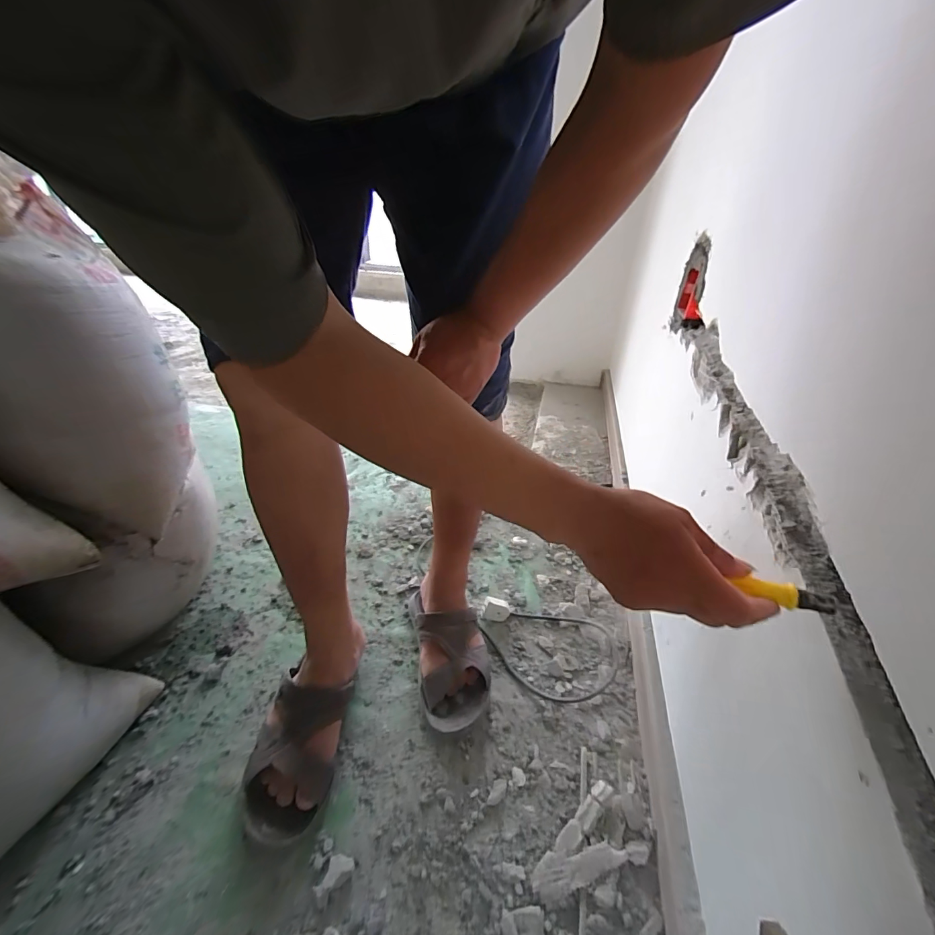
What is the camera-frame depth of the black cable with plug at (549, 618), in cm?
69.0
